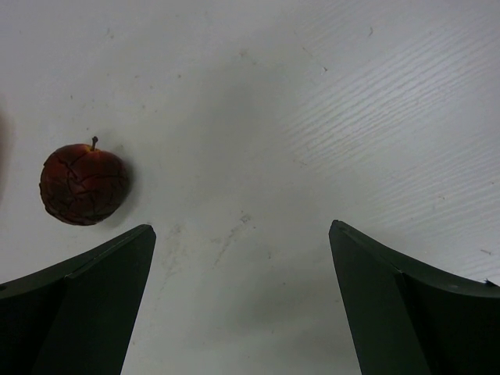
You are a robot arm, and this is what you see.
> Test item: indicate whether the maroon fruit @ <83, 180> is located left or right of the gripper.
left
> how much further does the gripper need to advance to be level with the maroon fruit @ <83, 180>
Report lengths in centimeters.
7.9
